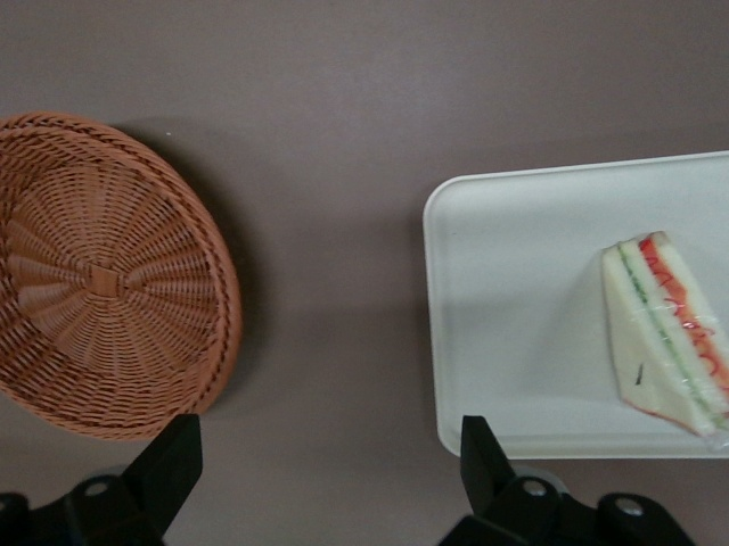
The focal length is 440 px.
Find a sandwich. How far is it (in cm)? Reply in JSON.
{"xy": [666, 330], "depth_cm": 31.2}
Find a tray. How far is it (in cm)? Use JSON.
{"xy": [513, 319], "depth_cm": 38.6}
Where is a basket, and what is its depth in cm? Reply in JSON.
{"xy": [103, 273], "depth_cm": 40.6}
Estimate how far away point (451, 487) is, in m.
0.447
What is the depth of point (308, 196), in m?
0.380
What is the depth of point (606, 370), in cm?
38.8
